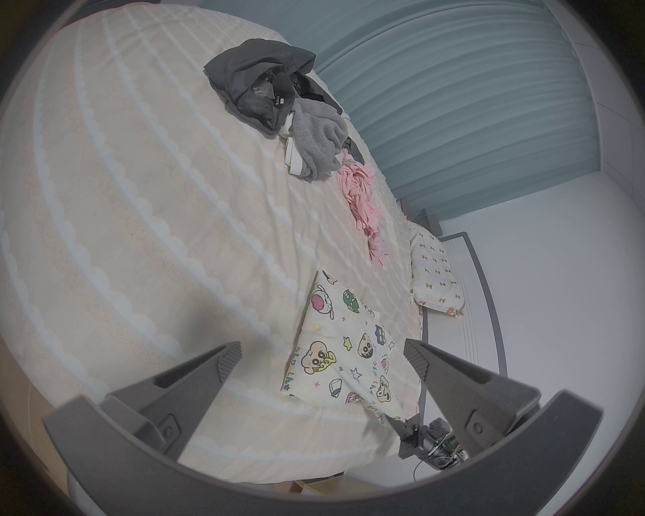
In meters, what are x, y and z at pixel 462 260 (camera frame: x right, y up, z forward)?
(1.044, -0.017, 1.074)

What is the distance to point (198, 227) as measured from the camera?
0.17m

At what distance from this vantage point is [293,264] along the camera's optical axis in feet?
0.88

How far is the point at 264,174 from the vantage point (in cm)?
26.3

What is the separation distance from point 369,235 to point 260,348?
458mm

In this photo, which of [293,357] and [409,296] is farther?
[409,296]

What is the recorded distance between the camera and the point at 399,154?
1.24m

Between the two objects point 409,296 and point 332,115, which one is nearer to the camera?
point 332,115

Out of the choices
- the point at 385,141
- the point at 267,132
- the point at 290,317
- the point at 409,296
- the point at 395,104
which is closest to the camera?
the point at 290,317

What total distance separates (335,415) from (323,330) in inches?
7.09

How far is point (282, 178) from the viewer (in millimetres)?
293

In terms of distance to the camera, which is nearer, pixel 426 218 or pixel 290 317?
pixel 290 317

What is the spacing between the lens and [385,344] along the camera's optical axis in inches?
13.99

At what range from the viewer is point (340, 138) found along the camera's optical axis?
38.6 centimetres

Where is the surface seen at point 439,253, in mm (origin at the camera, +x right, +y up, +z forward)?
(846, 37, 1107)

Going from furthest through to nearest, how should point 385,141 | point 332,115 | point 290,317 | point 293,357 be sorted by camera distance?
point 385,141, point 332,115, point 290,317, point 293,357

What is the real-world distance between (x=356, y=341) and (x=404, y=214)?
1.44m

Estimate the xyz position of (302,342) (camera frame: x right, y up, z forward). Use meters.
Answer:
(-0.025, -0.113, 0.221)

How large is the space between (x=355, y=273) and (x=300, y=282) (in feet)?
0.61

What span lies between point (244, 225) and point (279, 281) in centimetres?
9.1

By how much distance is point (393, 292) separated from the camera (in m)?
0.61

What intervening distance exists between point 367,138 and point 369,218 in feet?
3.73

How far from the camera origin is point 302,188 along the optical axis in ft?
1.12
